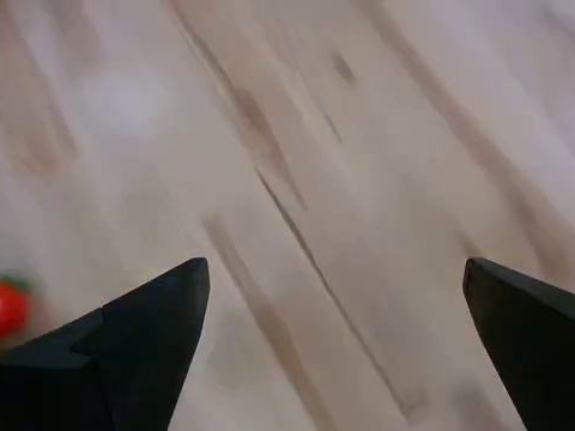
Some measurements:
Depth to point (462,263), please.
Along the camera's viewing axis, point (462,263) is 8.7 inches out.

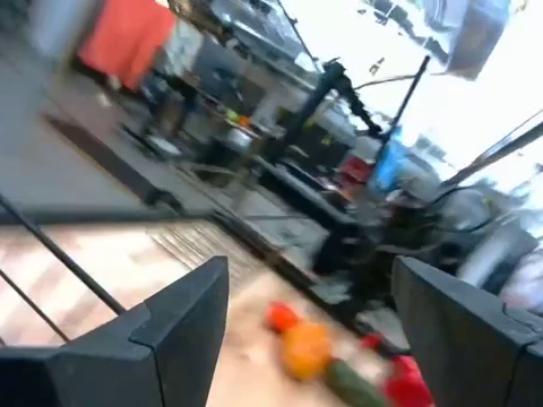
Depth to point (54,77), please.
Along the camera's viewing axis, point (54,77) is 187.8 inches out.

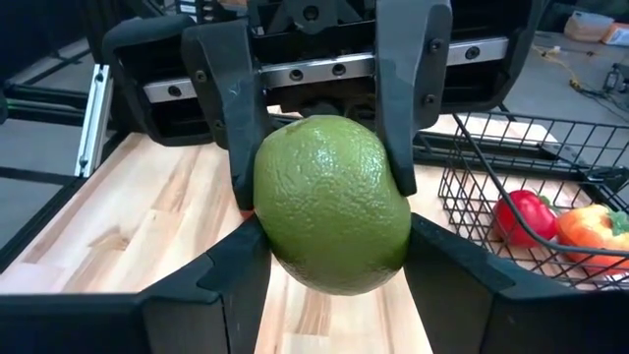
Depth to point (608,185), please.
Along the camera's viewing axis, point (608,185) is 19.4 inches out.

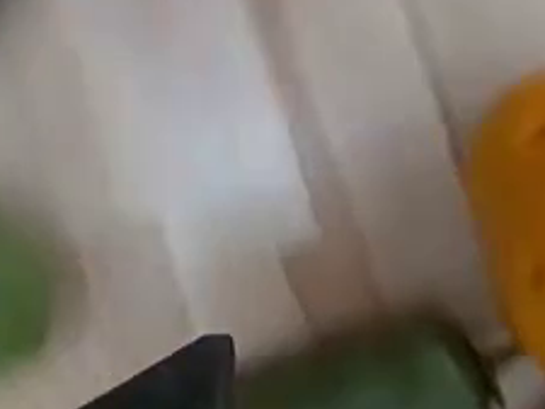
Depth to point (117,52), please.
Along the camera's viewing axis, point (117,52) is 9.3 inches out.

